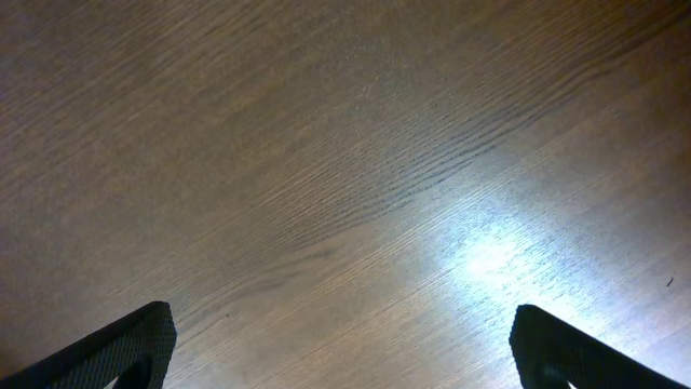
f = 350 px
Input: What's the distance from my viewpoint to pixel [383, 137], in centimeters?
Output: Looks like 27.3 cm.
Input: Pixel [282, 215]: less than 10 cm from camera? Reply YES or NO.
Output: NO
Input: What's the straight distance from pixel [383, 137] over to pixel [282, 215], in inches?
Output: roughly 4.0 in
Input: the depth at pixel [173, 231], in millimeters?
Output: 272 mm from the camera.
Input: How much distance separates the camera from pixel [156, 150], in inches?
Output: I'd estimate 10.0 in.
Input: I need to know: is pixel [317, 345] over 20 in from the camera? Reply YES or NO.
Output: NO
